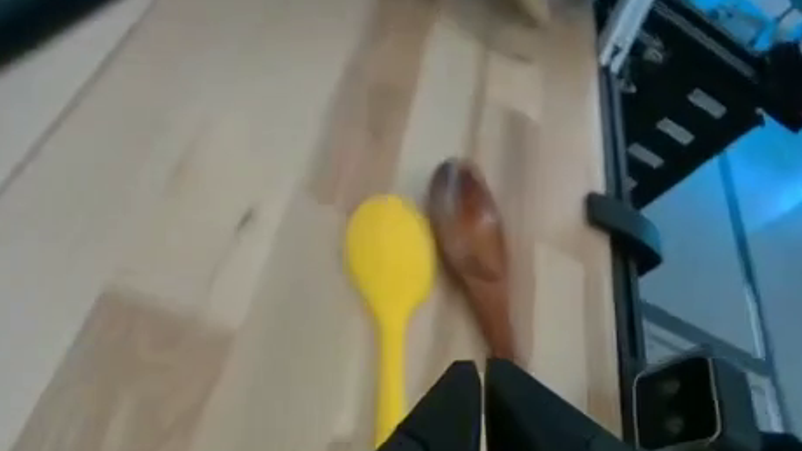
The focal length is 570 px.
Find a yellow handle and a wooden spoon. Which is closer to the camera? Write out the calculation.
Yellow handle: at (392, 331), depth ≈ 23.6 cm
Wooden spoon: at (462, 212), depth ≈ 27.3 cm
Comparison: 23.6 < 27.3
Closer: yellow handle
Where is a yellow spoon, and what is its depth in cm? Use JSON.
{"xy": [388, 240], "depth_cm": 25.4}
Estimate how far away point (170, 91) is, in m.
0.24
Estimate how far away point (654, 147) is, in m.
0.64
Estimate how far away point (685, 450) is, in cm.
24.3
